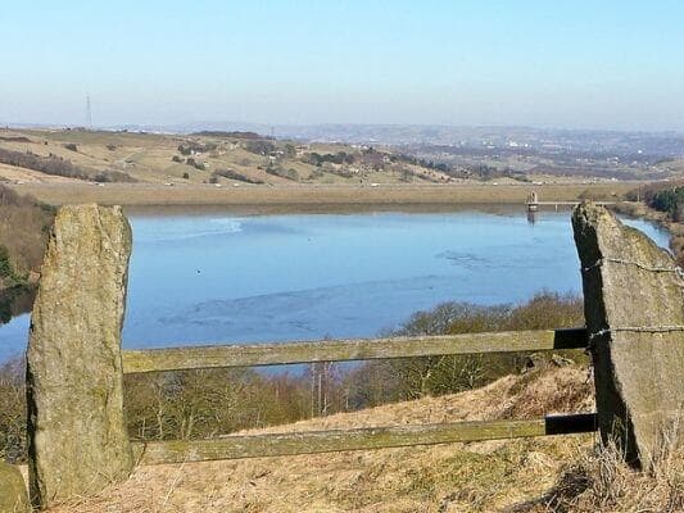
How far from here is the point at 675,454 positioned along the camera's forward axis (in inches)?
154

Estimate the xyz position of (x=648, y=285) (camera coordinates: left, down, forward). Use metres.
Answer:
(-1.47, 0.14, 4.48)

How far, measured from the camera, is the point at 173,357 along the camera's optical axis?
14.3ft

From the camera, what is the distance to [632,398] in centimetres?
432

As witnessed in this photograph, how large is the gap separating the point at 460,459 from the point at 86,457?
2.93 meters

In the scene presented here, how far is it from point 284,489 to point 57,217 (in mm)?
2752

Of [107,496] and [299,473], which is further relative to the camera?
[299,473]

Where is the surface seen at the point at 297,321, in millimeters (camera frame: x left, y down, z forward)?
(2069, 2988, 43260)

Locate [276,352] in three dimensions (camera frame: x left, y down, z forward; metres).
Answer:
(0.31, 0.45, 4.42)

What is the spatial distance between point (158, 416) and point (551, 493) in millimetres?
16913

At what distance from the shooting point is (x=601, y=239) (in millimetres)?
4451

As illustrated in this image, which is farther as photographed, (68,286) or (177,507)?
(177,507)

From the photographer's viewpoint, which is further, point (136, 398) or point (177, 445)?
point (136, 398)

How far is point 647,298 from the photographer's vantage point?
446 centimetres

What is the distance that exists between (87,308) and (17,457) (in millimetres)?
18991

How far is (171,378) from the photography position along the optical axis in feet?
85.0

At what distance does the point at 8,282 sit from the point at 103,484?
68.5 meters

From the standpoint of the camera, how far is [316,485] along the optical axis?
6.57m

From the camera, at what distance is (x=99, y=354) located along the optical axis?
4.40m

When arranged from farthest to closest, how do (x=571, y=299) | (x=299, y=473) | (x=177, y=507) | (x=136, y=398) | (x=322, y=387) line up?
(x=571, y=299) → (x=322, y=387) → (x=136, y=398) → (x=299, y=473) → (x=177, y=507)

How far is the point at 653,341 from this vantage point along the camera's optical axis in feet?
14.6

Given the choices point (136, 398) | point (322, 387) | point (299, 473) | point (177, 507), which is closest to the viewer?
point (177, 507)

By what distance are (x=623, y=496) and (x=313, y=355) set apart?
1545mm
